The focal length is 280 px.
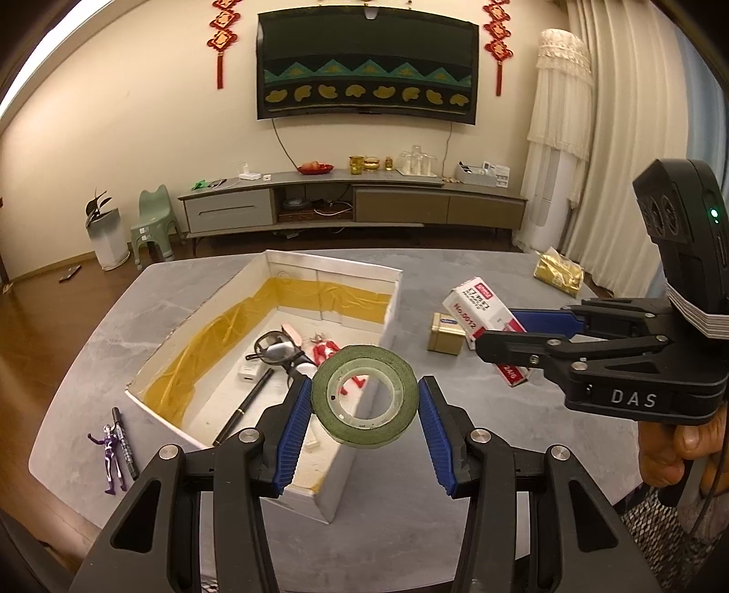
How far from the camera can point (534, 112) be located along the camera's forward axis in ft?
4.244

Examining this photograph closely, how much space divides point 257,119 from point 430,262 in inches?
64.45

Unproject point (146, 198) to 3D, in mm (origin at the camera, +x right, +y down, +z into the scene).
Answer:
(-1608, -815, 1478)

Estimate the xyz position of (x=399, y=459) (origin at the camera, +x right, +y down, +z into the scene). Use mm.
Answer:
(40, 172, 288)

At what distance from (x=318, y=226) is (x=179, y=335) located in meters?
1.469

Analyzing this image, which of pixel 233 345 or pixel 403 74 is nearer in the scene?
pixel 233 345

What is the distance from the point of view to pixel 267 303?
0.457 meters

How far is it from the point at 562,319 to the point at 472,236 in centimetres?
192.5

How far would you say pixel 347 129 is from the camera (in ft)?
5.151

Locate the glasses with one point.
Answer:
[278, 349]

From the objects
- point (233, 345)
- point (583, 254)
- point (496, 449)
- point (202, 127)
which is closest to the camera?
point (496, 449)

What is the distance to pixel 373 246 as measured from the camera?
1.726 metres

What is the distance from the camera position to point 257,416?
0.324 metres

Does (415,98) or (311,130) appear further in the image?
(311,130)

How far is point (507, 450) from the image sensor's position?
0.069m

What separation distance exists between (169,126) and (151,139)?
19.2 cm

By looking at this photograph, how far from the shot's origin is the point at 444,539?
8.15 inches

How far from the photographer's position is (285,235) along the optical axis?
184.0 centimetres

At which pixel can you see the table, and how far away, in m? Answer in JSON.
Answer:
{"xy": [524, 434], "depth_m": 0.303}

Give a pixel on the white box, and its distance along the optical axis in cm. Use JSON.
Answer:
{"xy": [392, 300], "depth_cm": 33.0}
